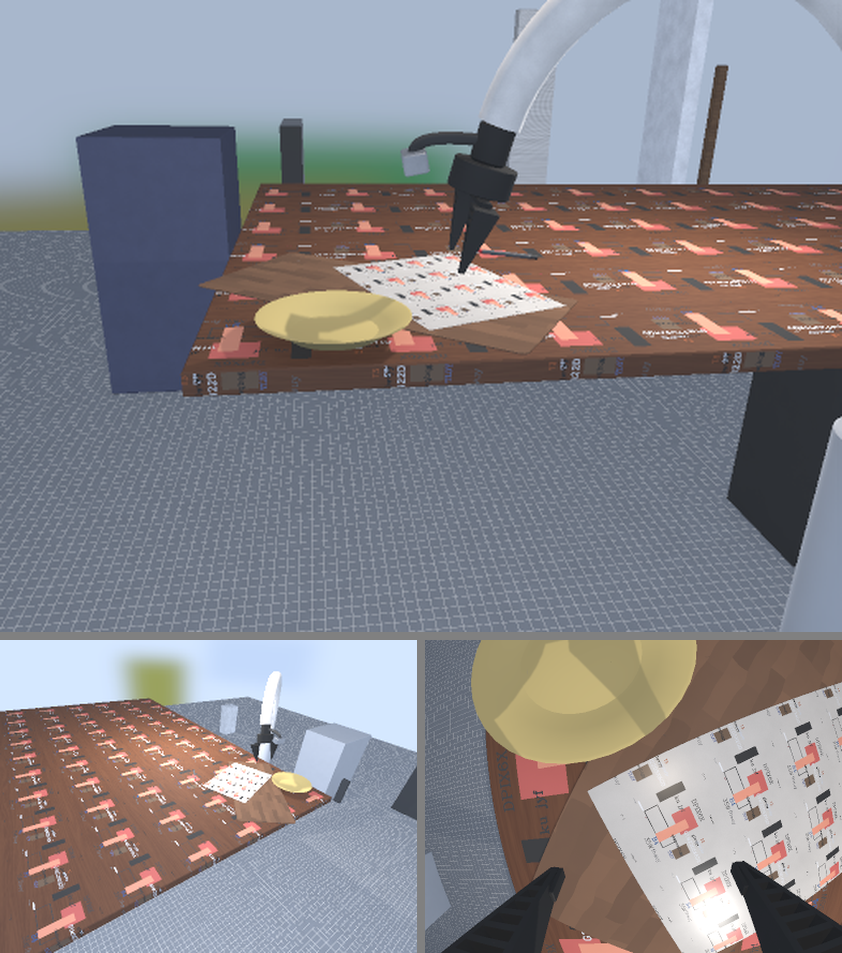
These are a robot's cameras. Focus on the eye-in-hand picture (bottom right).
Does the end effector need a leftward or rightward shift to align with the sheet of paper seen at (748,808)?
right
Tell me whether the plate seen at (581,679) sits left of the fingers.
yes
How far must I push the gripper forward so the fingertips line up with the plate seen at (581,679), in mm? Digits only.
97
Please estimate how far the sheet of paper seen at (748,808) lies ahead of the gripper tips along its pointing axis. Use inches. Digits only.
3.1
